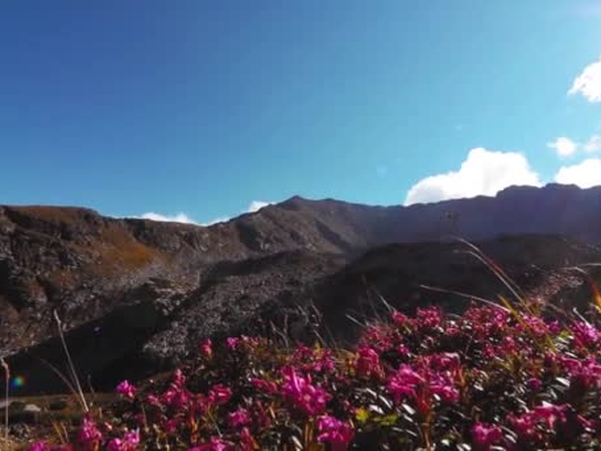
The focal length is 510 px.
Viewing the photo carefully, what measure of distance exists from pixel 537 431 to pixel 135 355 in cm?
5910

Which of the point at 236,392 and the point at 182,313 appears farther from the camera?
the point at 182,313

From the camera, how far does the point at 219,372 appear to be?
19.3ft

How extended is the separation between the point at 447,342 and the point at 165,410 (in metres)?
3.22

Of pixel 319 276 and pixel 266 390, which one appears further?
pixel 319 276

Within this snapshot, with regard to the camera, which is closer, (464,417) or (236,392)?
(464,417)

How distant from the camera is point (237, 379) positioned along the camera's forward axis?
18.6 feet

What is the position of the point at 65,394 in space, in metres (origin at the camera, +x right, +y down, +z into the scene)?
(-24.87, 17.93, 53.99)

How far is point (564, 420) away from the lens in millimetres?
2543

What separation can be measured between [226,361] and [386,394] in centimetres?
290

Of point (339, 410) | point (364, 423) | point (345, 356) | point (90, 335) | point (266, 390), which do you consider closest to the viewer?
point (364, 423)

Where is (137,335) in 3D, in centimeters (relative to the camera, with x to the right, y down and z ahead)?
(-2214, 1500, 6959)

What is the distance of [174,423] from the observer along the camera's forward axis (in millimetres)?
3591

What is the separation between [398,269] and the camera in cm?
5862

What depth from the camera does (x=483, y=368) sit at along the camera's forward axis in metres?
4.80

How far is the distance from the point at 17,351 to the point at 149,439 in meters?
84.9

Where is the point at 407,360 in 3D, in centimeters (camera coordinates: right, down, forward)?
(114, 144, 550)

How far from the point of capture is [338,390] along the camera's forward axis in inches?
164

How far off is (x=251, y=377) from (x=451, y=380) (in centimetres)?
256

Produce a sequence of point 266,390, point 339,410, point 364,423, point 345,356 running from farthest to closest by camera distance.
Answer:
point 345,356 > point 266,390 > point 339,410 > point 364,423

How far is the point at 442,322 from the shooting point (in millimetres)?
6916

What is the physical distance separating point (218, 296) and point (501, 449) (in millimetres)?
69329

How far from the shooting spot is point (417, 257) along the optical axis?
62.3 meters
